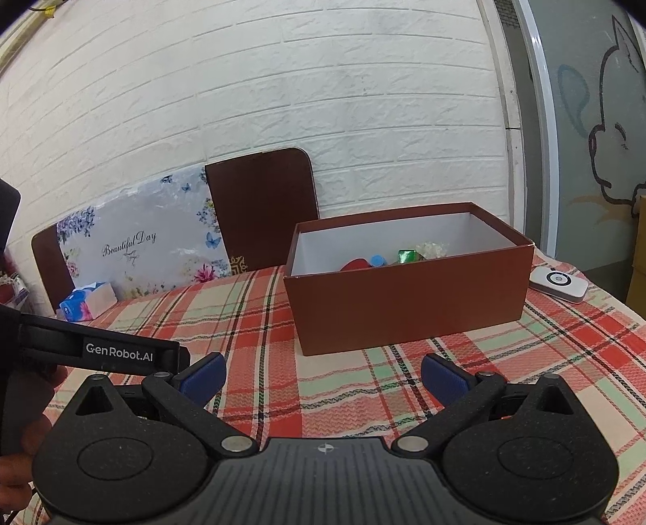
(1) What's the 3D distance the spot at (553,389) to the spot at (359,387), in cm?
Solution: 21.6
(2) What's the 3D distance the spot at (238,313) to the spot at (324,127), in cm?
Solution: 39.3
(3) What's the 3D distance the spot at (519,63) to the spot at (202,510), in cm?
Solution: 89.2
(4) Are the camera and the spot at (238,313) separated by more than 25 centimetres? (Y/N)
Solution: Y
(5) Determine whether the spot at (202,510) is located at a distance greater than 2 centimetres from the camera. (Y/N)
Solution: Y
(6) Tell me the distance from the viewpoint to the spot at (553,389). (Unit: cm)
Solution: 6.8
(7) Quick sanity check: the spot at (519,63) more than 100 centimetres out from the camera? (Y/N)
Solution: N
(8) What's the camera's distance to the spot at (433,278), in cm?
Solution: 28.0
